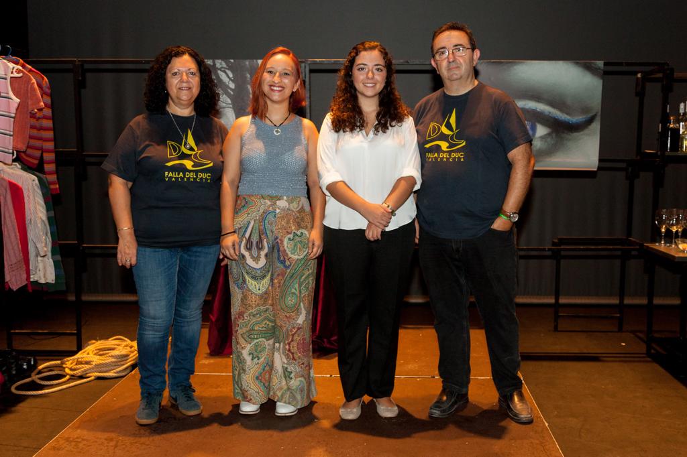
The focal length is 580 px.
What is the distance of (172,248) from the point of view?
99.8 inches

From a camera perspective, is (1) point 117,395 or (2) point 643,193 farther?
(2) point 643,193

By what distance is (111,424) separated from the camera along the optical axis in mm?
2637

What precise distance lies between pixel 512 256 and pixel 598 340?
1.99m

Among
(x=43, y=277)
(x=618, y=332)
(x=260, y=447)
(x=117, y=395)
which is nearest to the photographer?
(x=260, y=447)

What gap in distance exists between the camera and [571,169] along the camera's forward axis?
13.4 ft

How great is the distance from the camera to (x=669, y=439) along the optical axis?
8.65ft

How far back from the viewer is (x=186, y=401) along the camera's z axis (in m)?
2.74

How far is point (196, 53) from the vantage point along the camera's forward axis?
260 centimetres

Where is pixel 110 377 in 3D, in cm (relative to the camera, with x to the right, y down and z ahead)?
(-138, 88, 340)

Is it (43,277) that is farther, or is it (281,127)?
(43,277)

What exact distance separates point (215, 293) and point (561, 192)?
3.11 meters

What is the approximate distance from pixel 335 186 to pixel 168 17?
333 centimetres

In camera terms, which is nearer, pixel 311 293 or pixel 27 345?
pixel 311 293

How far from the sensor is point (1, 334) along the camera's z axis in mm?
4207

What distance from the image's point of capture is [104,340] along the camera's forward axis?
4039 mm

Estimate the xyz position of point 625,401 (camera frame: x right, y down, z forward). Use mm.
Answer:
(1513, 927, 3086)

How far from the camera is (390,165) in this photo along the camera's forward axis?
8.03 ft

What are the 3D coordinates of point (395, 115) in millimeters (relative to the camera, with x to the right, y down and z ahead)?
(221, -481, 2447)

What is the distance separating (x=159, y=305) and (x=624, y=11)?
4.47 meters

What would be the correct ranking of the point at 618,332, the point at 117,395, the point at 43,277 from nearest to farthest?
1. the point at 117,395
2. the point at 43,277
3. the point at 618,332

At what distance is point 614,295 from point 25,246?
4631 millimetres

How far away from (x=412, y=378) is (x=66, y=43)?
4083 millimetres
